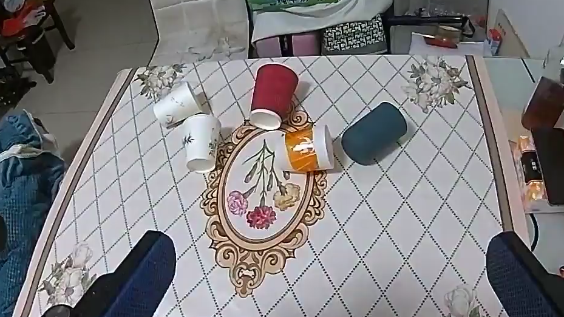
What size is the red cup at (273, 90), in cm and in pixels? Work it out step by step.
Actual size ≈ 13.1 cm
Endpoints: (262, 129), (281, 65)
Size in pixels = √((281 - 262)² + (129 - 65)²) = 67 px
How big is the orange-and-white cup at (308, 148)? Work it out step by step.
Actual size ≈ 9.6 cm
Endpoints: (275, 152), (332, 146)
Size in pixels = √((332 - 275)² + (152 - 146)²) = 57 px
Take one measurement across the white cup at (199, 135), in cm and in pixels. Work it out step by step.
Actual size ≈ 10.8 cm
Endpoints: (195, 171), (203, 113)
Size in pixels = √((203 - 195)² + (171 - 113)²) = 59 px
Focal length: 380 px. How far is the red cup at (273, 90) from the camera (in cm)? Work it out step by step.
Distance from the camera = focal length · actual size / size in pixels = 380 · 13.1 / 67 = 74.3 cm
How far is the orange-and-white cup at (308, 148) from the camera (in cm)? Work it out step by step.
Distance from the camera = focal length · actual size / size in pixels = 380 · 9.6 / 57 = 64.0 cm
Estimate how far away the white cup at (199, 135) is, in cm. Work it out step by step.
Distance from the camera = focal length · actual size / size in pixels = 380 · 10.8 / 59 = 69.6 cm
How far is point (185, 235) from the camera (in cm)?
58.7
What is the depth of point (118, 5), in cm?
262.7
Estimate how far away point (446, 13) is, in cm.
142.6
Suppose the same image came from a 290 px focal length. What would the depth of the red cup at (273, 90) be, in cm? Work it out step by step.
Distance from the camera = focal length · actual size / size in pixels = 290 · 13.1 / 67 = 56.7 cm
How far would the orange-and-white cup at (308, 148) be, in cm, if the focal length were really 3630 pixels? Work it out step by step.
Distance from the camera = focal length · actual size / size in pixels = 3630 · 9.6 / 57 = 611.4 cm
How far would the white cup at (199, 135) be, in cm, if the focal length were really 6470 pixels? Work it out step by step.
Distance from the camera = focal length · actual size / size in pixels = 6470 · 10.8 / 59 = 1184.3 cm
